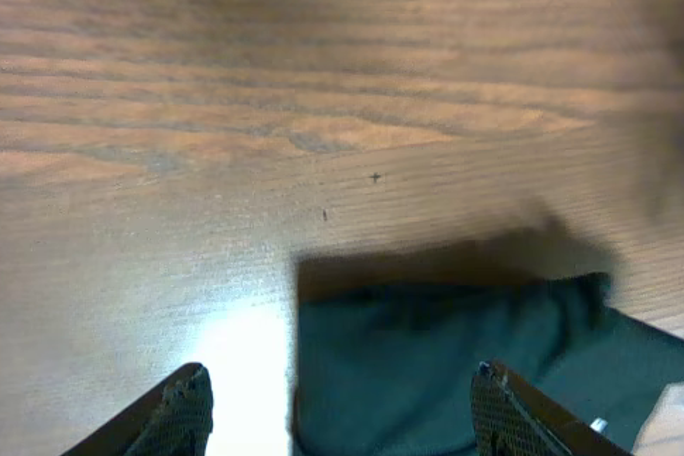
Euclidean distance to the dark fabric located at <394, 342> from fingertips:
14.5 centimeters
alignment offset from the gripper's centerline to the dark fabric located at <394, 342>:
right: 2.7 centimeters and down: 8.6 centimeters
